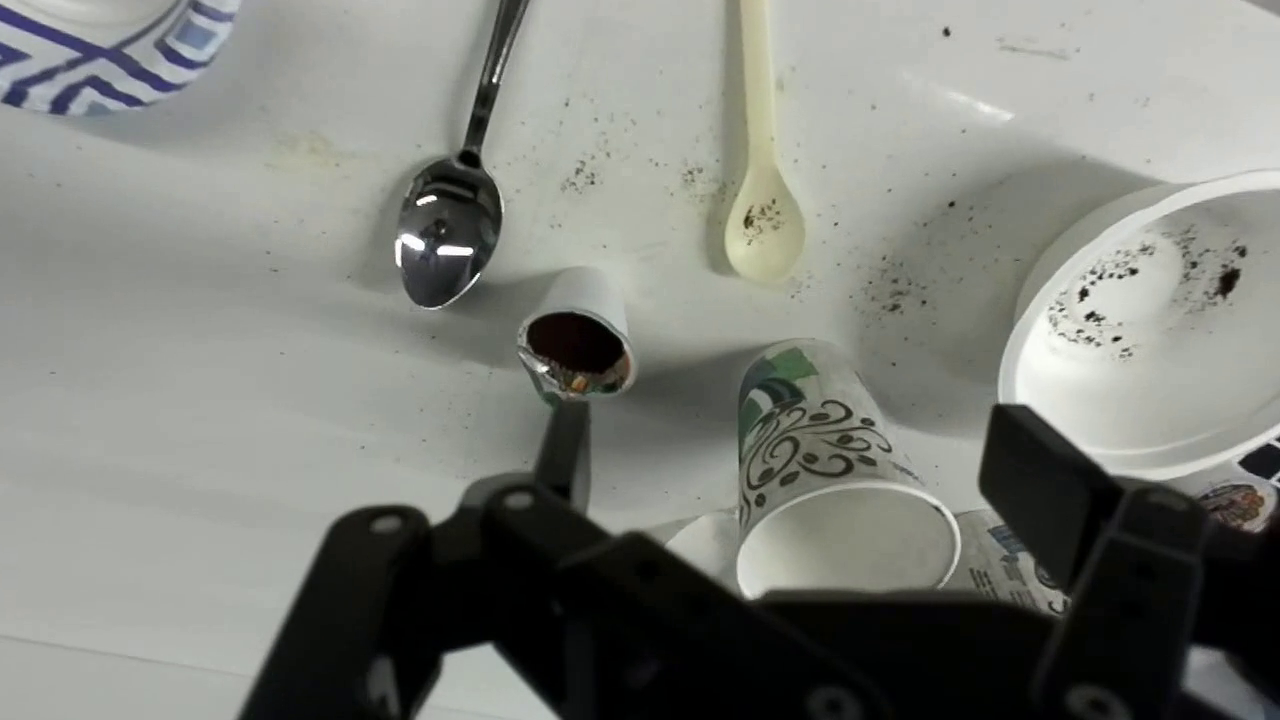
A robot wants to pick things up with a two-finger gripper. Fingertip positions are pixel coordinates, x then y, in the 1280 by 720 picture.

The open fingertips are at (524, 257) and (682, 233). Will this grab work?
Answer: No

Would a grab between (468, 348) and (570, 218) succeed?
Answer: No

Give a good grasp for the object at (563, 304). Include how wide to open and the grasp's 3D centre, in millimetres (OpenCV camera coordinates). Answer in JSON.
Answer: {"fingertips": [[504, 329], [655, 311]], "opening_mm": 70, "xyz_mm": [-30, -19, 333]}

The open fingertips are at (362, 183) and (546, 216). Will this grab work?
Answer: Yes

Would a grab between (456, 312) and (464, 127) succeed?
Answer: Yes

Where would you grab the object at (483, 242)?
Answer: [[432, 122], [456, 312]]

